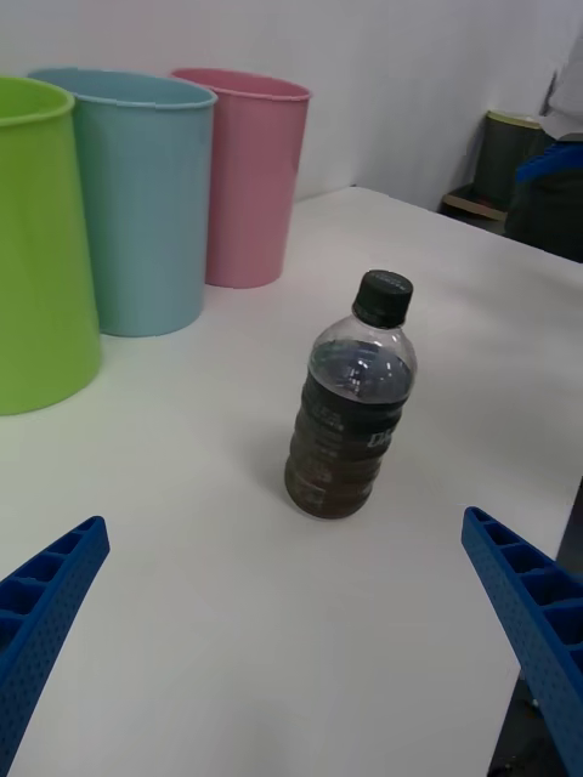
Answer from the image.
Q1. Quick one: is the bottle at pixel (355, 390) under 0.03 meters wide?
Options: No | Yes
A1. No

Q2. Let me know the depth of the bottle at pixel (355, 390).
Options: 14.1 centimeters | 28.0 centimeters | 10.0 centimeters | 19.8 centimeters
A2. 28.0 centimeters

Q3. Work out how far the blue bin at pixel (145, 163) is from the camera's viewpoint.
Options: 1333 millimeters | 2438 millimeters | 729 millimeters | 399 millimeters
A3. 399 millimeters

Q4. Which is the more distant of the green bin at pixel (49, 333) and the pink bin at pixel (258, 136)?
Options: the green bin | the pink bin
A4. the pink bin

